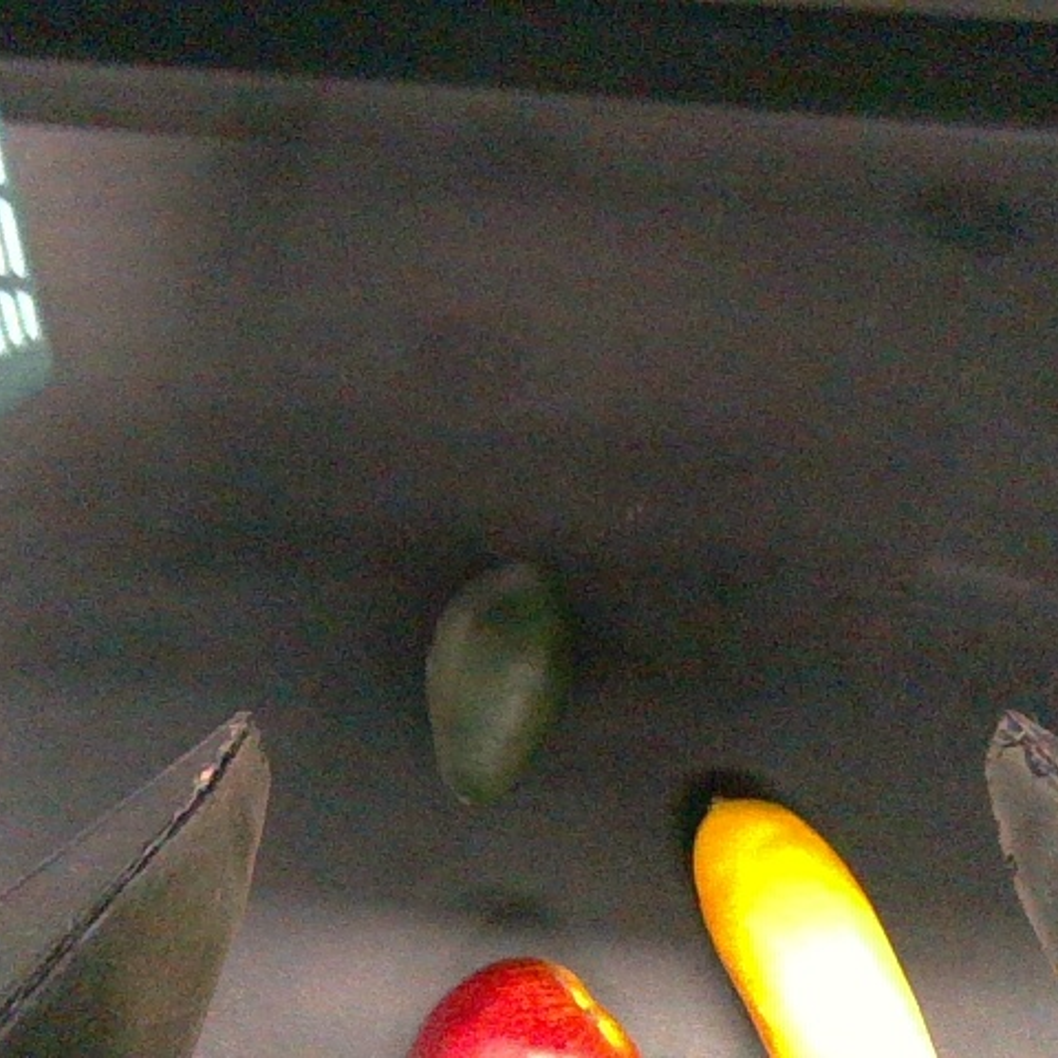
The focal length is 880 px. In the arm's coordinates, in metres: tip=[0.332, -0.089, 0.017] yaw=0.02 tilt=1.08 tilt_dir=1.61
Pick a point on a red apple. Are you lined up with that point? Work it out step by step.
Red apple: pixel (521, 1010)
Spot straight below the gripper: (578, 971)
Error right in the image ≈ -0.018 m
Error up in the image ≈ -0.015 m
Image right, in the arm's axes = (cos(yaw), sin(yaw)) = (cos(0.02), sin(0.02)) = (1.000, 0.020)
Image up, in the arm's axes = (-sin(yaw), cos(yaw)) = (-0.020, 1.000)
Move = error right × image right + error up × image up = -0.018 × (1.000, 0.020) + (-0.015) × (-0.020, 1.000) = (-0.018, -0.015) m
Goal = tip + move = (0.332, -0.089) + (-0.018, -0.015) = (0.314, -0.104) m
Distance to move = √((-0.018)² + (-0.015)²) = 0.023 m
Lined up (within 0.02 m)? 0.023 ≥ 0.02, so no
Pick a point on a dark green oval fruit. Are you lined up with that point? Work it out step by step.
Dark green oval fruit: pixel (494, 673)
Spot straight below the gripper: (578, 971)
Error right in the image ≈ -0.030 m
Error up in the image ≈ 0.098 m
Image right, in the arm's axes = (cos(yaw), sin(yaw)) = (cos(0.02), sin(0.02)) = (1.000, 0.020)
Image up, in the arm's axes = (-sin(yaw), cos(yaw)) = (-0.020, 1.000)
Move = error right × image right + error up × image up = -0.030 × (1.000, 0.020) + 0.098 × (-0.020, 1.000) = (-0.032, 0.097) m
Goal = tip + move = (0.332, -0.089) + (-0.032, 0.097) = (0.300, 0.008) m
Distance to move = √((-0.032)² + 0.097²) = 0.102 m
Lined up (within 0.02 m)? 0.102 ≥ 0.02, so no
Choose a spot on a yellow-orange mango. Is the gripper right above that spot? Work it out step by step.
Yellow-orange mango: pixel (803, 926)
Spot straight below the gripper: (578, 971)
Error right in the image ≈ 0.070 m
Error up in the image ≈ 0.009 m
Image right, in the arm's axes = (cos(yaw), sin(yaw)) = (cos(0.02), sin(0.02)) = (1.000, 0.020)
Image up, in the arm's axes = (-sin(yaw), cos(yaw)) = (-0.020, 1.000)
Move = error right × image right + error up × image up = 0.070 × (1.000, 0.020) + 0.009 × (-0.020, 1.000) = (0.070, 0.010) m
Goal = tip + move = (0.332, -0.089) + (0.070, 0.010) = (0.402, -0.079) m
Distance to move = √(0.070² + 0.010²) = 0.071 m
Lined up (within 0.02 m)? 0.071 ≥ 0.02, so no
